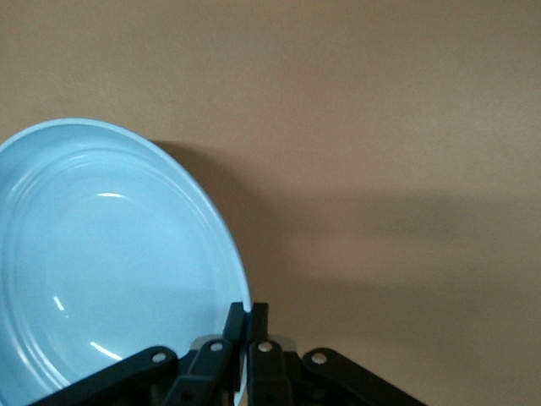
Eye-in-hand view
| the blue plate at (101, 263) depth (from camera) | 0.20 m |
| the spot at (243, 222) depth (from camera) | 0.22 m |
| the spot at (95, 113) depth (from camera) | 0.21 m |
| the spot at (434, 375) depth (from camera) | 0.23 m |
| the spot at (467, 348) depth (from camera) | 0.23 m |
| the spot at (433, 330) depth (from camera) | 0.23 m |
